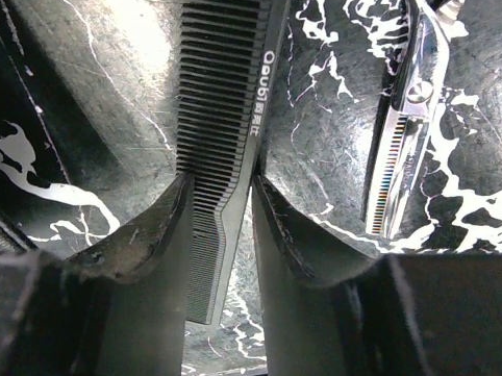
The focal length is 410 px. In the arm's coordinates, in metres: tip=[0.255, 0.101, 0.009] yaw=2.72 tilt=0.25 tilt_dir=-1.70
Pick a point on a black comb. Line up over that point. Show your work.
Black comb: pixel (235, 14)
Where the gripper would land: (222, 181)
Error right in the image ≈ 0.004 m
Error up in the image ≈ 0.063 m
Image right, in the arm's axes = (cos(yaw), sin(yaw)) = (cos(2.72), sin(2.72)) = (-0.912, 0.409)
Image up, in the arm's axes = (-sin(yaw), cos(yaw)) = (-0.409, -0.912)
Move = error right × image right + error up × image up = 0.004 × (-0.912, 0.409) + 0.063 × (-0.409, -0.912) = (-0.029, -0.056) m
Goal = tip + move = (0.255, 0.101) + (-0.029, -0.056) = (0.226, 0.045) m
Distance to move = √((-0.029)² + (-0.056)²) = 0.063 m
Lined up already (within 0.02 m)? 0.063 ≥ 0.02, so no
